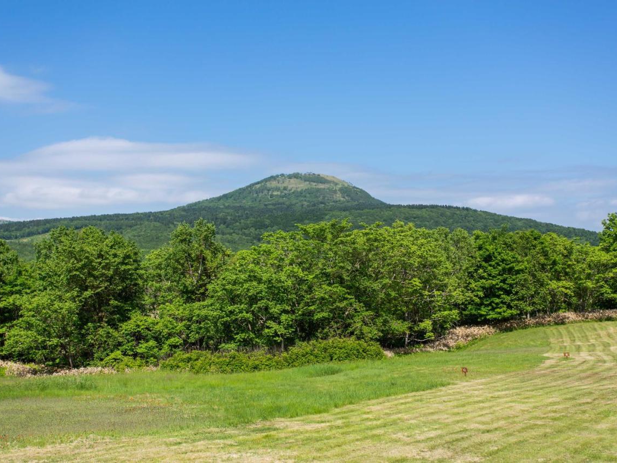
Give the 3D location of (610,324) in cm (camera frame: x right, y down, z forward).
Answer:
(3632, 1123, 5905)

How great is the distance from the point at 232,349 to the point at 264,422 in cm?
2974

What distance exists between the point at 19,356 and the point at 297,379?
43.2 meters

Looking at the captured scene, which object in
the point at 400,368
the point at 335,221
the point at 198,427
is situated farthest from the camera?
the point at 335,221

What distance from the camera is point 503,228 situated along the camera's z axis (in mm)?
79565

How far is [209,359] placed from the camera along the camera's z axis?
139ft

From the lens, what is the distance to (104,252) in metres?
53.9

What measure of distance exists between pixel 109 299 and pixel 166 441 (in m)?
43.5

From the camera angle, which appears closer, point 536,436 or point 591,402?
point 536,436

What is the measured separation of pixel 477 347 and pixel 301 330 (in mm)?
20025

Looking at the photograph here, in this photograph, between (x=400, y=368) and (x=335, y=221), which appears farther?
(x=335, y=221)

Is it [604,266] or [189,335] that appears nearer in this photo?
[189,335]

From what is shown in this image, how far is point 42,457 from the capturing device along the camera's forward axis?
1471cm

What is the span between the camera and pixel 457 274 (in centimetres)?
7090

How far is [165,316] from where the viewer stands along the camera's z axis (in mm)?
52904

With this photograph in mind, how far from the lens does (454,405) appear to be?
860 inches

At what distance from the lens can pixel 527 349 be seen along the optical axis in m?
45.4

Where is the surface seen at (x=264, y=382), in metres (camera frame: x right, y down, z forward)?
(-2.96, 10.20, 32.99)

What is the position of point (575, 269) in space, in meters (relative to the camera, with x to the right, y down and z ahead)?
(38.19, 5.45, 70.28)

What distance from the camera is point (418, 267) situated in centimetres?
5840

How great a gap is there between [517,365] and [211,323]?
97.5 feet

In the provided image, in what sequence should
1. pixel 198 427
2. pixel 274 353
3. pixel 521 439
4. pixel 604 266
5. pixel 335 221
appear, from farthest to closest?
1. pixel 604 266
2. pixel 335 221
3. pixel 274 353
4. pixel 198 427
5. pixel 521 439

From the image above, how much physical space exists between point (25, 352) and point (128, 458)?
49.6m
